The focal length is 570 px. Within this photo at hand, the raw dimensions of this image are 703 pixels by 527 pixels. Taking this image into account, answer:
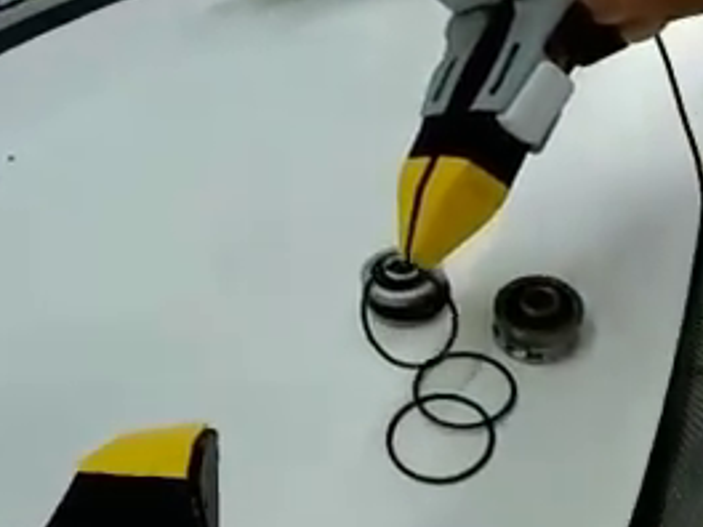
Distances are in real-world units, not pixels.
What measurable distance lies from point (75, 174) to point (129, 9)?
2.476 feet

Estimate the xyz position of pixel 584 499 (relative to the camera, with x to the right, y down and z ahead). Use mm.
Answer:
(82, 93, 189)

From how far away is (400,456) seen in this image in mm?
222

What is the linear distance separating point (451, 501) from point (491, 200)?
12.2 cm

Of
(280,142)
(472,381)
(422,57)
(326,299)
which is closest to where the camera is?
(472,381)

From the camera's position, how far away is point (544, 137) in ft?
0.720

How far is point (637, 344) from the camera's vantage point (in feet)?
0.785

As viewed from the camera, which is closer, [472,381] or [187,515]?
[187,515]

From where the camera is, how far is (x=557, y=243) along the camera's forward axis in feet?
1.002

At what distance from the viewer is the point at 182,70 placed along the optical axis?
64.0 centimetres

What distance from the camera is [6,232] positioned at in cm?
40.8

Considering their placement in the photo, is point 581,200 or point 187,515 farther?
point 581,200

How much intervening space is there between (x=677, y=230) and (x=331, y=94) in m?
0.335

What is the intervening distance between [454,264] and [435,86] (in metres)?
0.098

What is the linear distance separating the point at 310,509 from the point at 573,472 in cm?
10.4

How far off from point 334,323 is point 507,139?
0.129 metres

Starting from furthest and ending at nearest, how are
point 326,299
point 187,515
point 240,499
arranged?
point 326,299 → point 240,499 → point 187,515

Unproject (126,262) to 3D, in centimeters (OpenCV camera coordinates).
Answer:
(-15.0, 0.4, 35.5)

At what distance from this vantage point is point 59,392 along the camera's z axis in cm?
27.3

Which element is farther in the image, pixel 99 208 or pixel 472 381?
pixel 99 208

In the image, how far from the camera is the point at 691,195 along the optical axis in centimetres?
31.7

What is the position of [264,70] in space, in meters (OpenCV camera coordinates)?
(-0.101, -0.206, 0.591)

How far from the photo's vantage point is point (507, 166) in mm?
221
